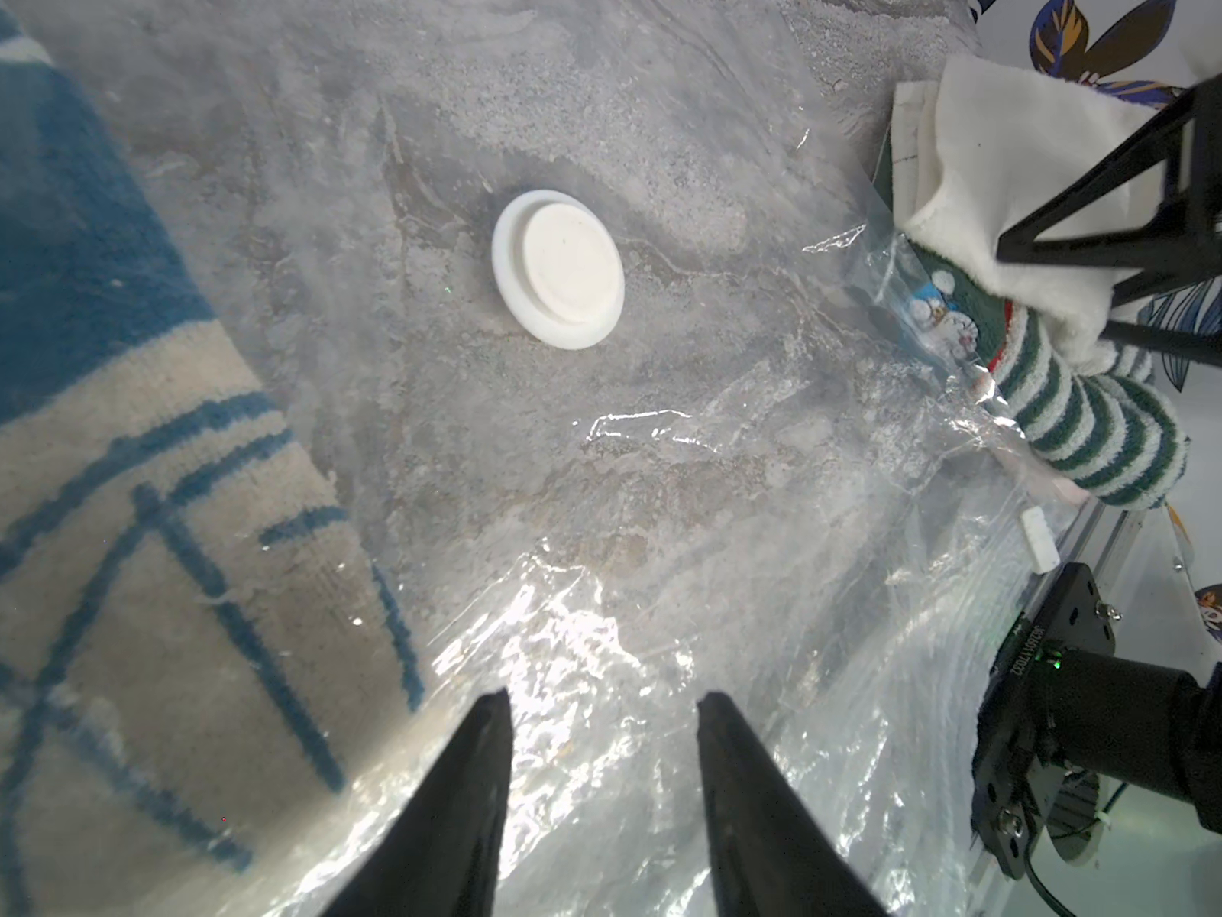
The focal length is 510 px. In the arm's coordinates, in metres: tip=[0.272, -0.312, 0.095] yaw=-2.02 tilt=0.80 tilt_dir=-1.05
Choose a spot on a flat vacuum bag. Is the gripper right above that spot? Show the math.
Flat vacuum bag: at (599, 620)
Spot straight below the gripper: (482, 645)
Offset right in the image: about 0.043 m
Offset up in the image: about 0.004 m
Image right, in the arm's axes = (cos(yaw), sin(yaw)) = (cos(-2.02), sin(-2.02)) = (-0.434, -0.901)
Image up, in the arm's axes = (-sin(yaw), cos(yaw)) = (0.901, -0.434)
Move = offset right * image right + offset up * image up = 0.043 * (-0.434, -0.901) + 0.004 * (0.901, -0.434) = (-0.015, -0.040) m
New position = tip + move = (0.272, -0.312) + (-0.015, -0.040) = (0.257, -0.352) m
Length of the move = sqrt((-0.015)^2 + (-0.040)^2) = 0.043 m
Lined up (within 0.02 m)? 0.043 >= 0.02, so no
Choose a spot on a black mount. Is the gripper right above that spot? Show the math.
Black mount: at (1066, 626)
Spot straight below the gripper: (482, 645)
Offset right in the image: about 0.398 m
Offset up in the image: about -0.030 m, ignoring height (the point only appears above the landing spot because of the viewpoint)
Image right, in the arm's axes = (cos(yaw), sin(yaw)) = (cos(-2.02), sin(-2.02)) = (-0.434, -0.901)
Image up, in the arm's axes = (-sin(yaw), cos(yaw)) = (0.901, -0.434)
Move = offset right * image right + offset up * image up = 0.398 * (-0.434, -0.901) + (-0.030) * (0.901, -0.434) = (-0.200, -0.346) m
New position = tip + move = (0.272, -0.312) + (-0.200, -0.346) = (0.072, -0.658) m
Length of the move = sqrt((-0.200)^2 + (-0.346)^2) = 0.400 m
Lined up (within 0.02 m)? 0.400 >= 0.02, so no
